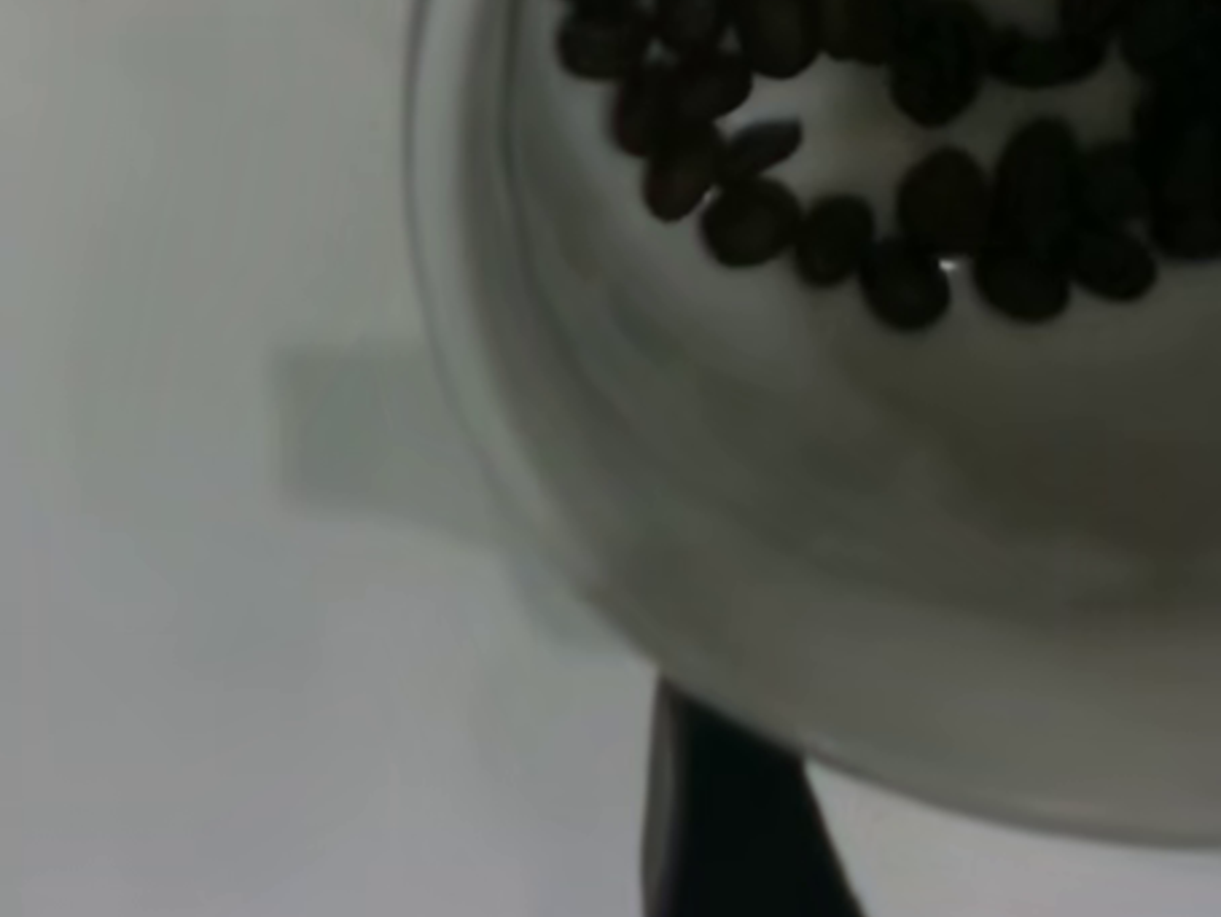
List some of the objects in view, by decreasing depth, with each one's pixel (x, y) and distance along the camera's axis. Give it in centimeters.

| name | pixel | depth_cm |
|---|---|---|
| dark brown coffee bean | [835, 237] | 16.3 |
| dark brown coffee bean | [751, 221] | 16.2 |
| dark brown coffee bean | [902, 281] | 16.2 |
| dark brown coffee bean | [681, 170] | 16.2 |
| dark brown coffee bean | [757, 149] | 16.1 |
| dark brown coffee bean | [1017, 286] | 16.0 |
| dark brown coffee bean | [945, 205] | 15.9 |
| dark brown coffee bean | [705, 87] | 15.9 |
| dark brown coffee bean | [593, 44] | 15.9 |
| dark brown coffee bean | [1109, 264] | 15.8 |
| dark brown coffee bean | [1020, 60] | 15.4 |

